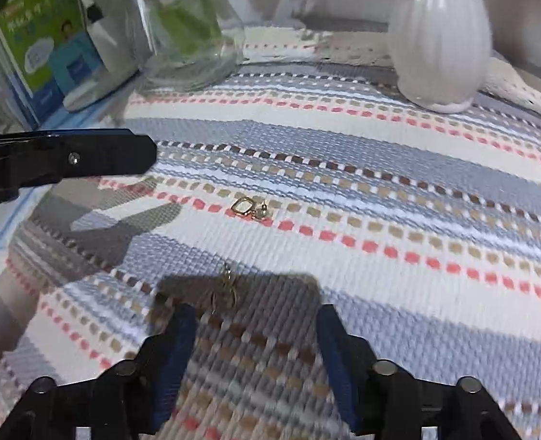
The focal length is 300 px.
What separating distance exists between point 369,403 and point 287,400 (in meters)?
0.07

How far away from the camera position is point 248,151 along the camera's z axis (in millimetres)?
228

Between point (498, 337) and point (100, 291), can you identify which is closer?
point (498, 337)

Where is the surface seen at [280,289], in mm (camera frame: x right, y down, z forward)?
(5, 37, 158)

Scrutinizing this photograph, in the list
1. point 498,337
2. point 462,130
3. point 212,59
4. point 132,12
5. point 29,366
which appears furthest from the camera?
point 212,59

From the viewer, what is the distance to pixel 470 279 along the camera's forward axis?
137 mm

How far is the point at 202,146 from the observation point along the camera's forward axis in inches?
9.59

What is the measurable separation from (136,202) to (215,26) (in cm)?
21.8

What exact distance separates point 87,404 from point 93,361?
110mm

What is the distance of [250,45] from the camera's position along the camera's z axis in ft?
1.08

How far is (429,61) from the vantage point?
183mm

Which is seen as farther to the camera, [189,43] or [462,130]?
[189,43]

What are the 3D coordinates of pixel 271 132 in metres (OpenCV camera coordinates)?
(0.001, -0.072, 0.238)

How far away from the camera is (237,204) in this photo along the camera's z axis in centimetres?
19.8

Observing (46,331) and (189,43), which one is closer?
(46,331)

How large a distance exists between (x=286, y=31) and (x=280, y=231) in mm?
281

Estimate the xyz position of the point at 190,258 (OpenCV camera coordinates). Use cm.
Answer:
(-4.9, 2.4, 17.9)

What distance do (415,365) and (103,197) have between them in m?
0.26

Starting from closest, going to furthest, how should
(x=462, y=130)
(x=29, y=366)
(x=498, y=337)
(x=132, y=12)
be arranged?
(x=498, y=337)
(x=29, y=366)
(x=462, y=130)
(x=132, y=12)

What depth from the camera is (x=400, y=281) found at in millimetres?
147

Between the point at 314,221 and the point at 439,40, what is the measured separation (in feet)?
0.55

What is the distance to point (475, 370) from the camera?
0.11 metres

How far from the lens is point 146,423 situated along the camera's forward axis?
59mm
